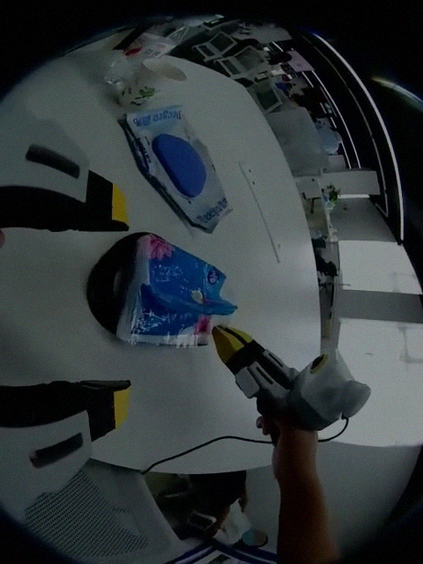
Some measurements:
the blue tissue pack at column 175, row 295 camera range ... 17.9 cm
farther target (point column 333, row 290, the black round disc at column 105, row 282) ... point column 333, row 290
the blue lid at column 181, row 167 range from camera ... 20.9 cm
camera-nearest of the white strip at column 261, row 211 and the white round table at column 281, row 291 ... the white strip
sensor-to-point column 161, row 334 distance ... 17.7 cm
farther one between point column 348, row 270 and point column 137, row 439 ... point column 348, row 270
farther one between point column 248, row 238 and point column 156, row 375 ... point column 248, row 238
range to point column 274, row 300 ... 47.7 cm
